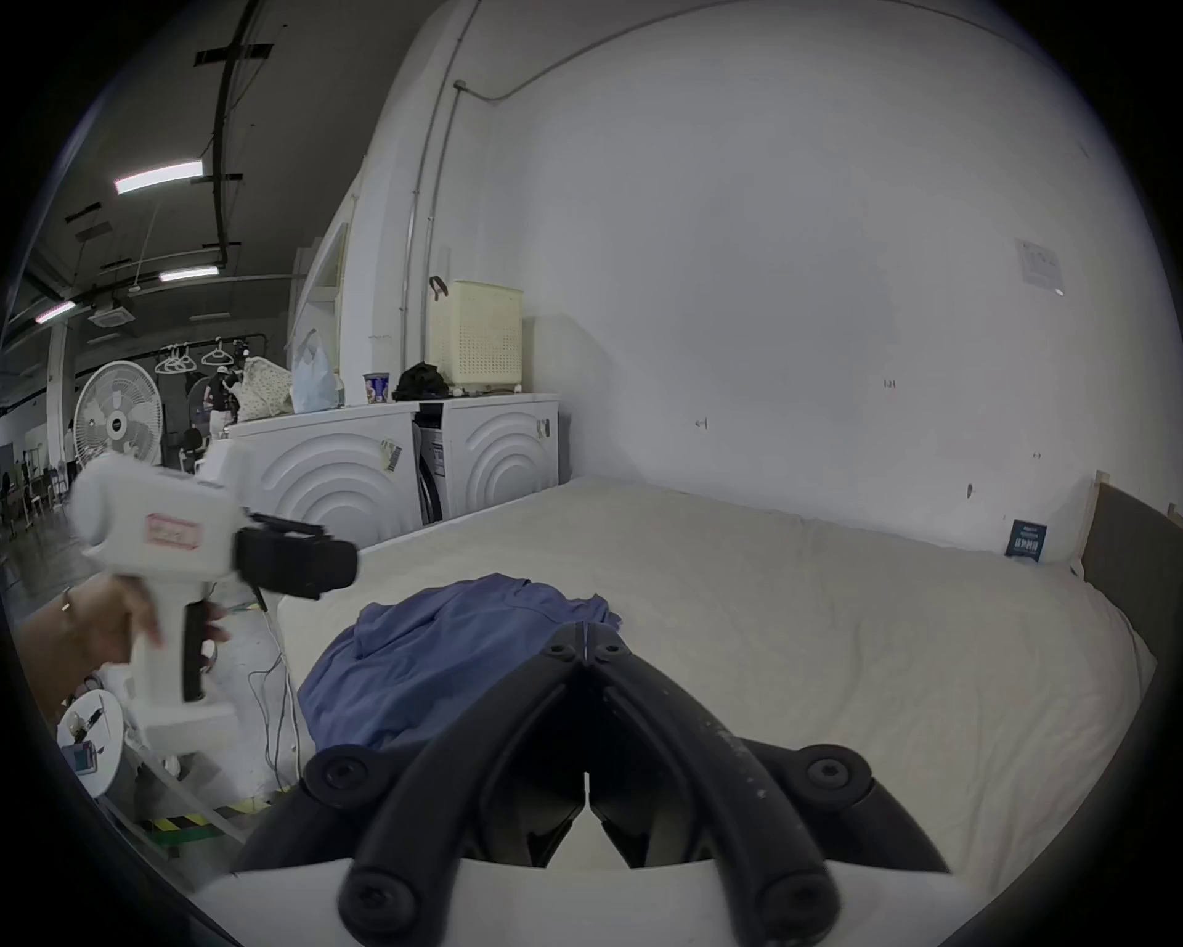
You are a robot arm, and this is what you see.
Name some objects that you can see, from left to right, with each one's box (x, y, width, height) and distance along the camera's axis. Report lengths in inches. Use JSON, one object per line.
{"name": "white washing machine", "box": [227, 402, 196, 146], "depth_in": 32.1}
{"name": "light blue plastic bag", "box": [291, 329, 47, 85], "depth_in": 30.1}
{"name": "blue cloth", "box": [298, 574, 322, 176], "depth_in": 15.5}
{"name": "purple cup", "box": [364, 372, 25, 32], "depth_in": 39.1}
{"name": "black cloth", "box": [392, 362, 59, 39], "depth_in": 47.7}
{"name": "white washing machine", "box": [419, 393, 140, 127], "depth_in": 45.6}
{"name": "cream plastic basket", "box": [429, 278, 94, 109], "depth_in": 51.9}

